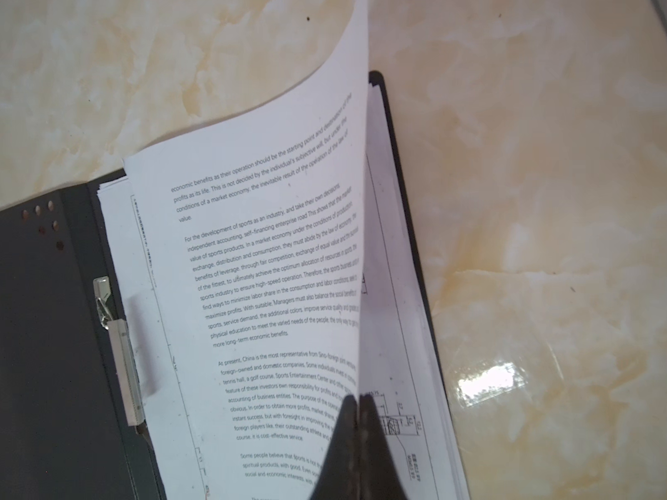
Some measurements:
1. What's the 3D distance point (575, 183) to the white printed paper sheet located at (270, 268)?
Roughly 17.7 cm.
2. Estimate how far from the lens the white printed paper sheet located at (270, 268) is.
Roughly 18.5 cm.
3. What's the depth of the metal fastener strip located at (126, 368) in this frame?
Roughly 20.5 cm.
